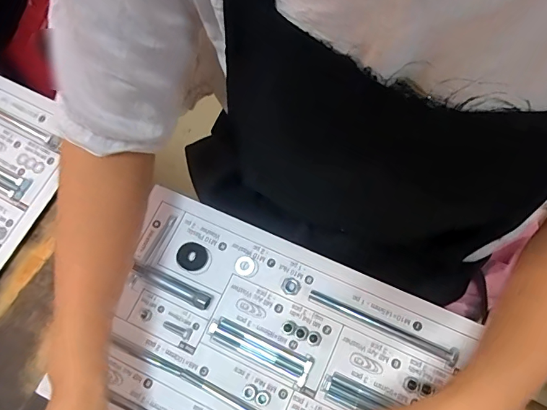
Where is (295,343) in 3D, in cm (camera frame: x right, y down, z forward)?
(2.2, 13.9, 42.5)

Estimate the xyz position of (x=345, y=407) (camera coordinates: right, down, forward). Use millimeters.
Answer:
(68, 191, 398)

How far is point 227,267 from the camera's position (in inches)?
17.91

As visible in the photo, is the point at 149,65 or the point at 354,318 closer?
the point at 149,65

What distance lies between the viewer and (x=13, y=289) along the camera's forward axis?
480 millimetres

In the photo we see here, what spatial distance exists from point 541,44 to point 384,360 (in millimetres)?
311

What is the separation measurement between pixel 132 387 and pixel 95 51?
0.314 m

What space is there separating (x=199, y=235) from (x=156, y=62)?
203 millimetres

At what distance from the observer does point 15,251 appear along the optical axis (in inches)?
19.23

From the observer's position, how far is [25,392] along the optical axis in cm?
44.2

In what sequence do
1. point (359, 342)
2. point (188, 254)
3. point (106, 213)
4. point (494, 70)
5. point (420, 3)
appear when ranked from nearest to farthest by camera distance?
point (420, 3), point (494, 70), point (106, 213), point (359, 342), point (188, 254)

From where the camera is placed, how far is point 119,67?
12.40 inches

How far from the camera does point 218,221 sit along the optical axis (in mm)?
474

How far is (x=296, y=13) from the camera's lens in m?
0.236

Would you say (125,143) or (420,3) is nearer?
(420,3)

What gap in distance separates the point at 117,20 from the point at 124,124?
101mm

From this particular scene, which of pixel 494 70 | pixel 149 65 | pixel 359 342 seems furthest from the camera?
pixel 359 342

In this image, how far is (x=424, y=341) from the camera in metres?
0.408

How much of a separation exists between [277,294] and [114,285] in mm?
157

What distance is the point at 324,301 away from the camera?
433 millimetres

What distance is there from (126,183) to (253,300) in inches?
6.75

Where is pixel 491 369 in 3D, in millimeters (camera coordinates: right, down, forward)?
(152, 115, 289)
